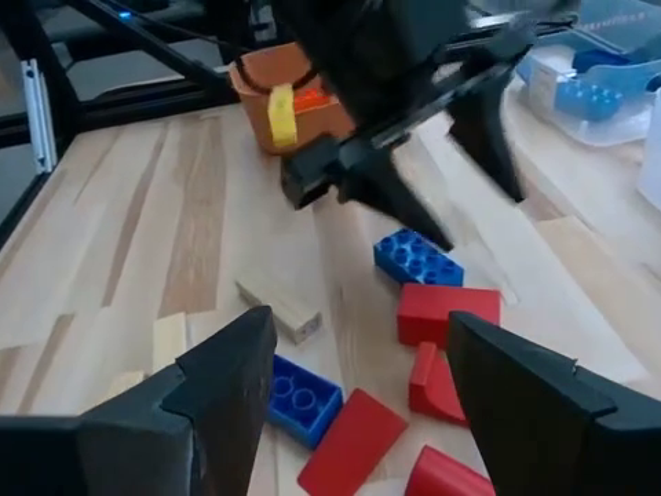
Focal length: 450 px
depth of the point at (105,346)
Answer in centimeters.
Around 33.2 cm.
